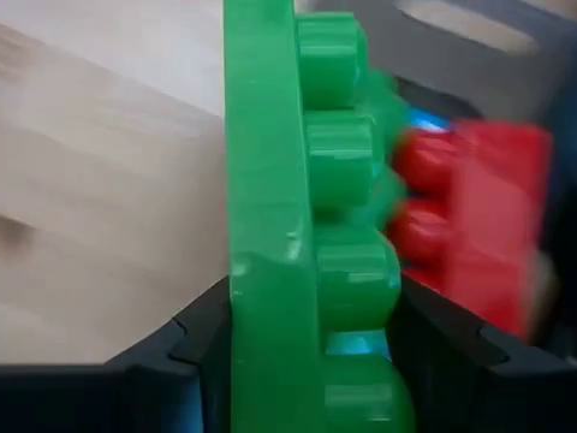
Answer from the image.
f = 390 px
Tell me the distance from the viewpoint to point [410, 81]. I need it in cm.
Answer:
23.0
If I drew a straight line from point [489, 61] to point [552, 117], how long would it be, in cm?
Answer:
4.8
Find the depth of point [275, 371]. I need it in cm.
Answer:
7.3
